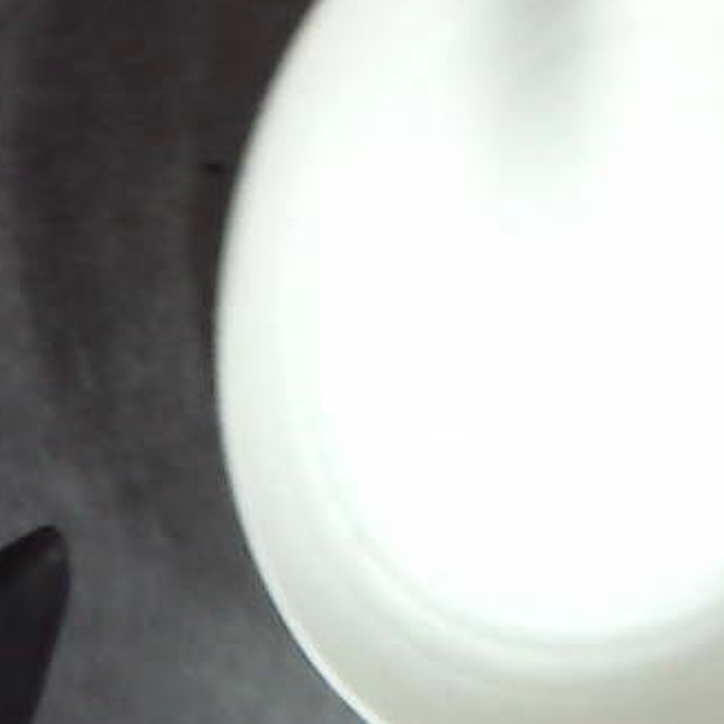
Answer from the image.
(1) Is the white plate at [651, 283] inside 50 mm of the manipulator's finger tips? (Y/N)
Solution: N
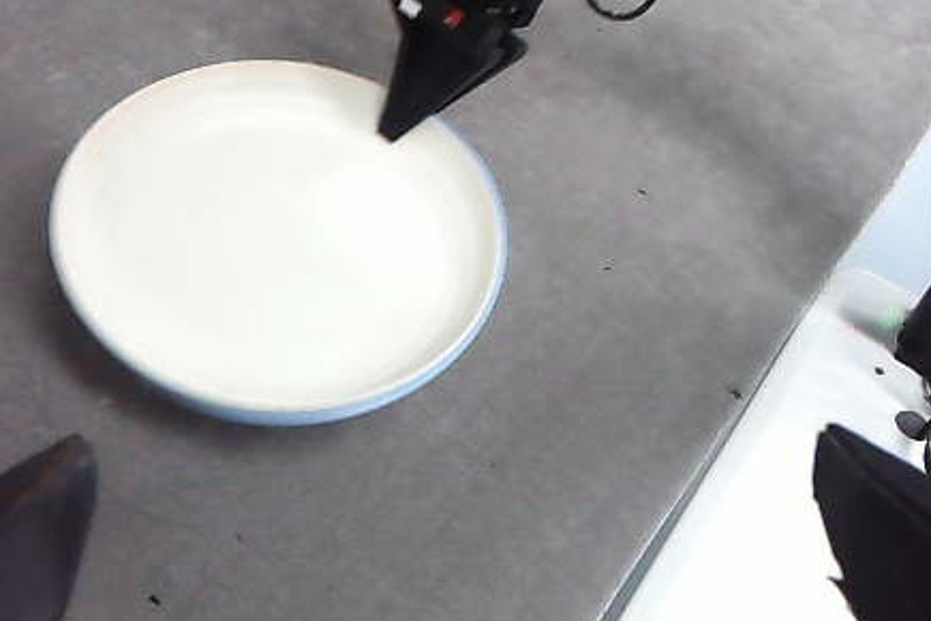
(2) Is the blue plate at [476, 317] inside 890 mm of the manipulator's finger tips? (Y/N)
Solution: Y
